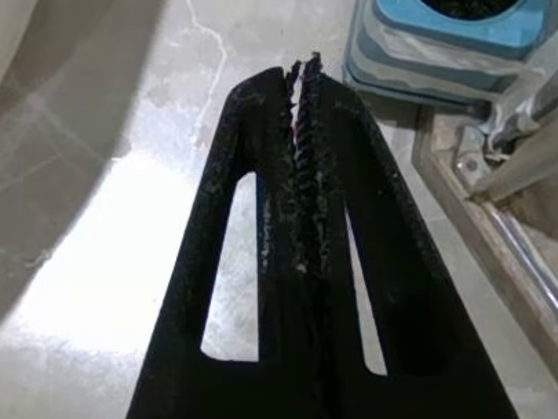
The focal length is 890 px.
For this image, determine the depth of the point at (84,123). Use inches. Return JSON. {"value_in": 25.2}
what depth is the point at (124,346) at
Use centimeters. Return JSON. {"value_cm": 62.0}
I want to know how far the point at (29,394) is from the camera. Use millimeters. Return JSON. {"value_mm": 610}
